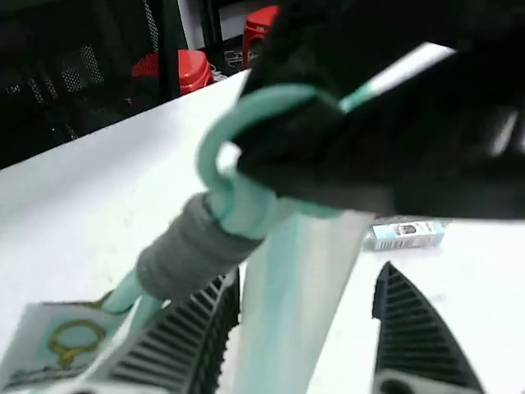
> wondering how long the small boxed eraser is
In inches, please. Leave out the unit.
2.2
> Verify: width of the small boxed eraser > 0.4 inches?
Yep.
